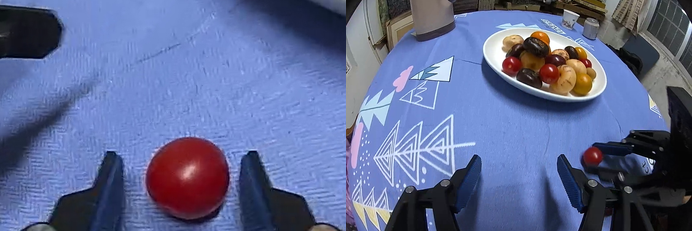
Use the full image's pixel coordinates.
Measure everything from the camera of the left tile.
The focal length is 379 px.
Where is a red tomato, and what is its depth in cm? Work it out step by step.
Location: (187, 179)
Edge pixels: (174, 218), (201, 138)
Apparent size = √((201 - 174)² + (218 - 138)²) = 84 px
Real size ≈ 2.7 cm
Distance from the camera = focal length · real size / apparent size = 379 · 2.7 / 84 = 12.2 cm
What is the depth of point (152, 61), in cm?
16.9
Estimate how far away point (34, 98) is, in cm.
17.0
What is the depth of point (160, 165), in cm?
11.7
